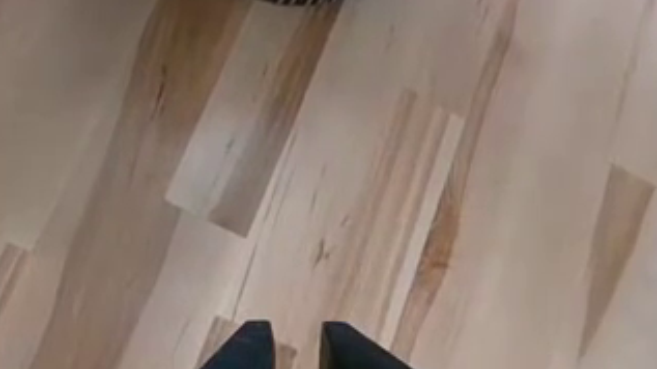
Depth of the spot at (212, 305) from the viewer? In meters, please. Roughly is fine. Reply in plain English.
About 0.31 meters from the camera.
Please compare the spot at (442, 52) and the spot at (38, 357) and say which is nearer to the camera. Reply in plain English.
It looks like the spot at (38, 357) is nearer.
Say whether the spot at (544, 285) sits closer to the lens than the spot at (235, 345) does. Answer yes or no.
No.
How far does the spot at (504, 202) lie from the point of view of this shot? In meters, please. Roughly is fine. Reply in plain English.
I'd estimate 0.38 meters.
